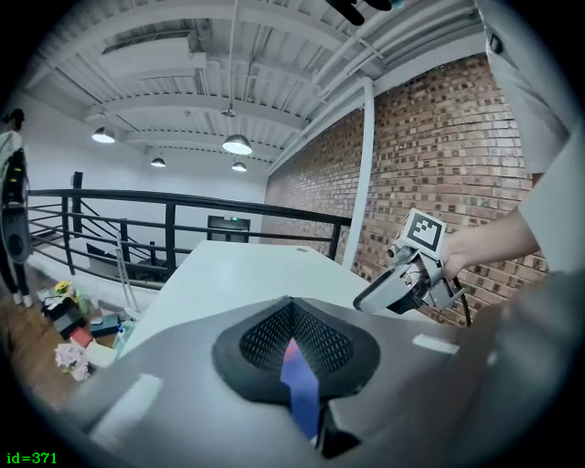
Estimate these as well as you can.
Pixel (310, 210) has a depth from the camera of two hundred fifteen centimetres.
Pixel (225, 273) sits thirty-six centimetres from the camera.
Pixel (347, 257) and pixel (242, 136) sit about two hundred twenty-four centimetres from each other.
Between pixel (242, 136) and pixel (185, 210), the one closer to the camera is pixel (242, 136).
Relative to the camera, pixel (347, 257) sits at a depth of one hundred fourteen centimetres.
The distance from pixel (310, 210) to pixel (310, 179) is fifty-seven centimetres.
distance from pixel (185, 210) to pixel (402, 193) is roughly six hundred one centimetres
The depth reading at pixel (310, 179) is two hundred twenty-six centimetres.
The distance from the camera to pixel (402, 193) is eighty-five centimetres.
